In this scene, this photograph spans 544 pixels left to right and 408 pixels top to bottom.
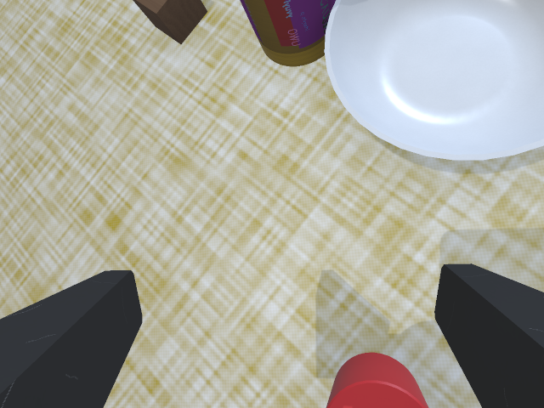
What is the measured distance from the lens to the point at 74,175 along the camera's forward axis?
0.28 m

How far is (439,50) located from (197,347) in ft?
0.81

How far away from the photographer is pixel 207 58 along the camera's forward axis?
0.27 m

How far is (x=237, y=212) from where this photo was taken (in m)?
0.23

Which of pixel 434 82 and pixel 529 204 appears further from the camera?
pixel 434 82

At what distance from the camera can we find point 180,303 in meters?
0.23

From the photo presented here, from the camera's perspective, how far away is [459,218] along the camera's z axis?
0.637 ft

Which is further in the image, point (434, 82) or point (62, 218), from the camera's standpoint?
point (62, 218)

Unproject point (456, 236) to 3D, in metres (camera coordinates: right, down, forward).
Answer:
(0.105, 0.019, 0.193)

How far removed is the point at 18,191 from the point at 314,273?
26.3cm

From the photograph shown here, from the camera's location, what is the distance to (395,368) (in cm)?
16.7

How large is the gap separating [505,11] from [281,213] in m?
0.18

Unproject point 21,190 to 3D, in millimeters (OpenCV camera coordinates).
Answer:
(-215, -11, 289)

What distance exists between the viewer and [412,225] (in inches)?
7.88

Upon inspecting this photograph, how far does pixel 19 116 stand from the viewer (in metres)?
0.31

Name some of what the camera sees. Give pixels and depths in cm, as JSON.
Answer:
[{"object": "block", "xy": [173, 15], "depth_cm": 25.3}, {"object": "bowl", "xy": [442, 73], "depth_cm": 20.9}]

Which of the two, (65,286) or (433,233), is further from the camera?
(65,286)

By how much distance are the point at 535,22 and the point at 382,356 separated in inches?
8.32
